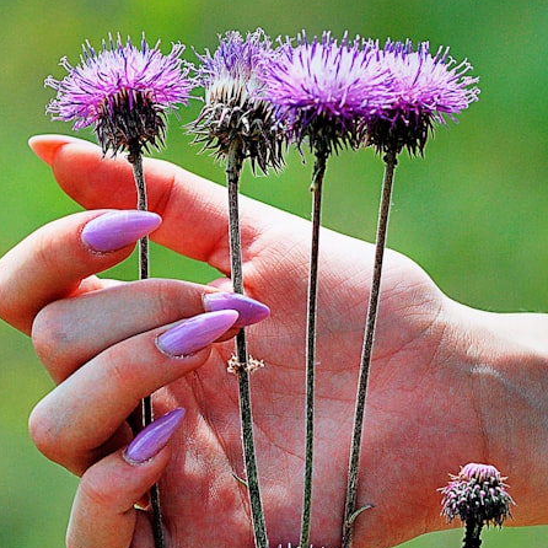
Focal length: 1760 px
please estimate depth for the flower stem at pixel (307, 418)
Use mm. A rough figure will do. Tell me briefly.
Depth: 448 mm.
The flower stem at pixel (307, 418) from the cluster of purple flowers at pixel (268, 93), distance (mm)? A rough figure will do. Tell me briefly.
83 mm
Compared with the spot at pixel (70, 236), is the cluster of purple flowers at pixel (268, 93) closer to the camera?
Yes
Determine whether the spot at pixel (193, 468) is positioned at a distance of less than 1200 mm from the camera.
Yes
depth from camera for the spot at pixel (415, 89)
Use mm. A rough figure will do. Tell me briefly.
Looks like 443 mm.
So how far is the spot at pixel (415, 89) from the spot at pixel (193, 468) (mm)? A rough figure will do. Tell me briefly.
~178 mm
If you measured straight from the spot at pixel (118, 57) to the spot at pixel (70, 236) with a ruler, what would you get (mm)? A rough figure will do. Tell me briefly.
70 mm or so.
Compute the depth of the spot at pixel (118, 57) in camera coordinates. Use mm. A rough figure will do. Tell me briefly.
Roughly 473 mm.
